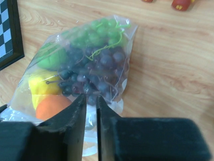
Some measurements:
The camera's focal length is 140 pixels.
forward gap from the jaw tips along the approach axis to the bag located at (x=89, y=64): 10.9 cm.
